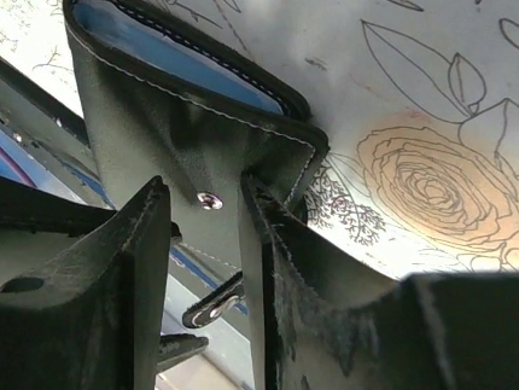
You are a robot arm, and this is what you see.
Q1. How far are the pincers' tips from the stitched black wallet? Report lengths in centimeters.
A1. 2 cm

